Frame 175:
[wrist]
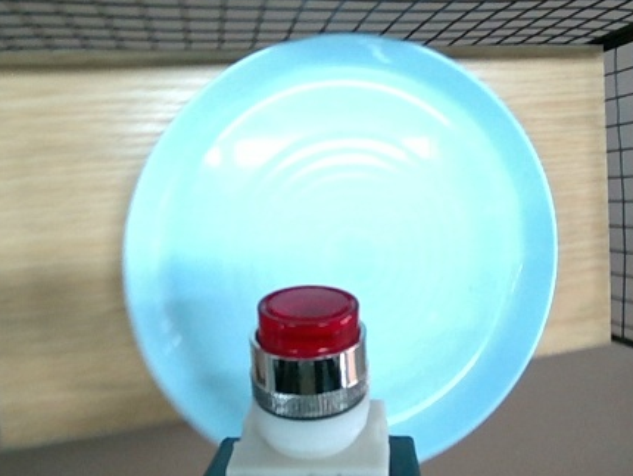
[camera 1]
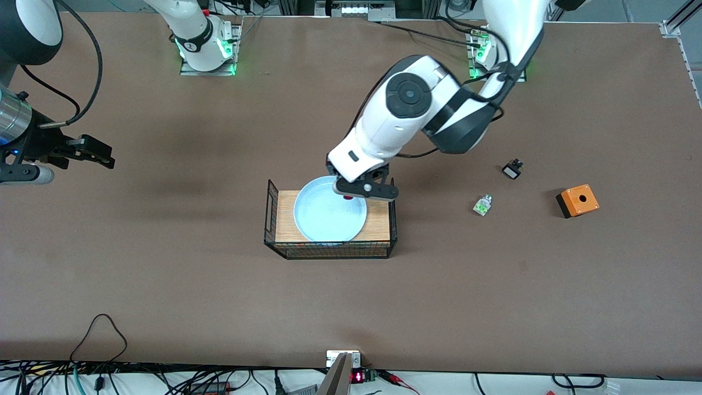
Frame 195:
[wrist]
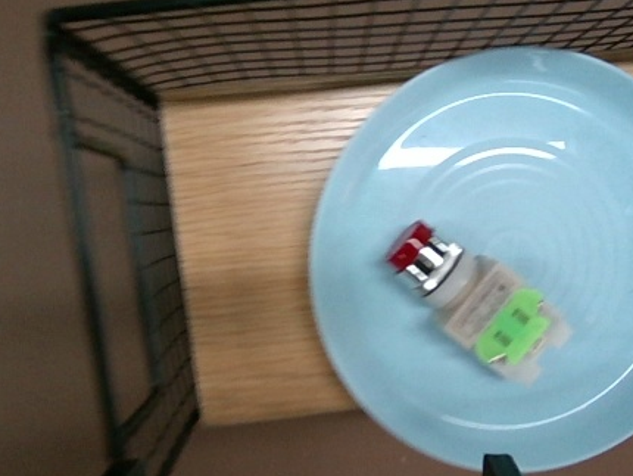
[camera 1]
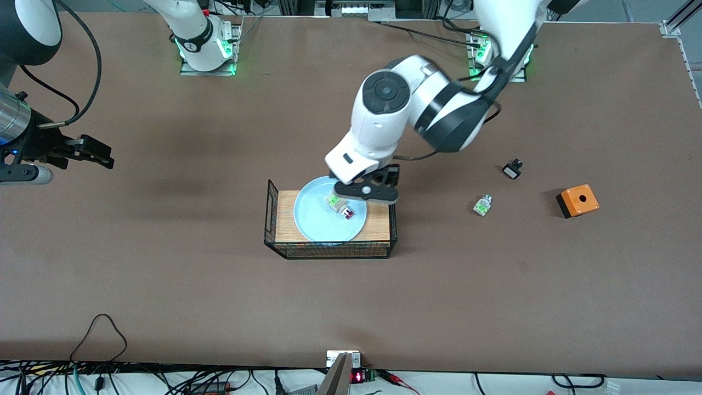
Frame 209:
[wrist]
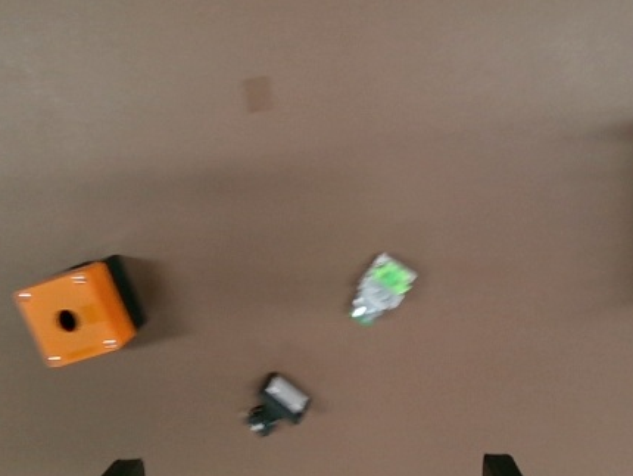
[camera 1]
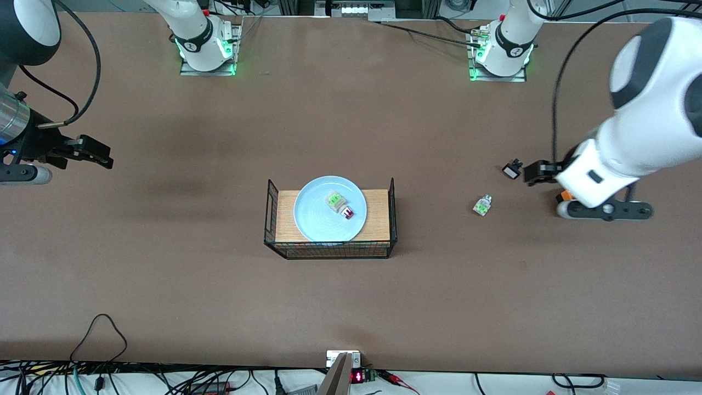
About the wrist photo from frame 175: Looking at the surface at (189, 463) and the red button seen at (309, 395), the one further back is the surface at (189, 463).
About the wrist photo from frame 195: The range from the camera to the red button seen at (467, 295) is 11.4 in.
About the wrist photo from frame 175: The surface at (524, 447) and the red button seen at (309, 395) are 16.4 in apart.
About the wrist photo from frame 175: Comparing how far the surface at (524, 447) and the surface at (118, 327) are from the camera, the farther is the surface at (524, 447).
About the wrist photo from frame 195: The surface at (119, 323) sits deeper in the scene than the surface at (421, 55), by 2.7 in.
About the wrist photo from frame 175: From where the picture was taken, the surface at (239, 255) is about 11.1 in away.
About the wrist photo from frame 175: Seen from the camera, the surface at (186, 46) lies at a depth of 13.1 in.
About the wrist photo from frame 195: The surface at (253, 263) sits 12.6 in from the camera.
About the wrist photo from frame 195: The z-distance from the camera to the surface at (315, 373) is 12.7 in.
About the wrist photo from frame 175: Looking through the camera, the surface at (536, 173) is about 10.8 in away.
